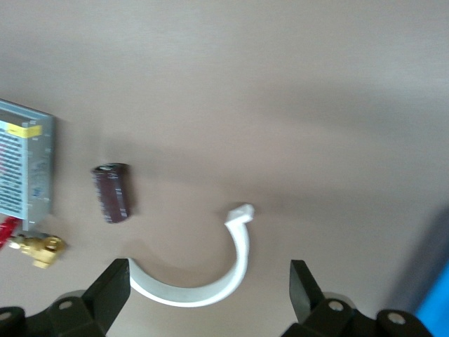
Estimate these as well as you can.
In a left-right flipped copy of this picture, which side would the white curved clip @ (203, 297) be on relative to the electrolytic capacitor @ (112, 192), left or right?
left
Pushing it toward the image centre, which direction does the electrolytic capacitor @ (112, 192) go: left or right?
right
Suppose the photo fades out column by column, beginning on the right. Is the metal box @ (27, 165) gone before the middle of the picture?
no
